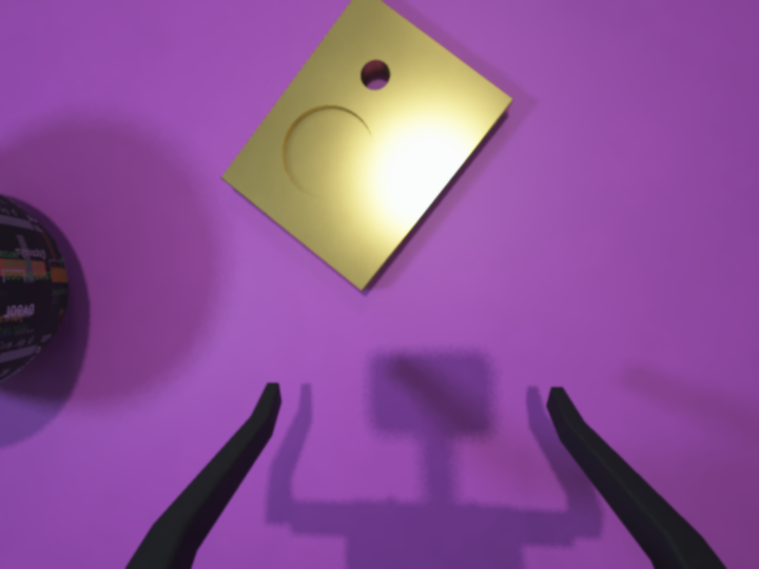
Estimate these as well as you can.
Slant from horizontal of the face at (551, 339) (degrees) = 0
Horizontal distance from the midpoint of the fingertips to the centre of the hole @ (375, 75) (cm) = 13
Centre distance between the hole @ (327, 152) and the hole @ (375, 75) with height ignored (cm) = 4
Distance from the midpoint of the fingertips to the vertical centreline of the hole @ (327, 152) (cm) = 10
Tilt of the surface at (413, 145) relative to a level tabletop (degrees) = 0
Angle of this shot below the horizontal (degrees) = 84
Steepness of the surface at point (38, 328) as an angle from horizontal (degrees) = 73
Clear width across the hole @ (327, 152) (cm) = 4
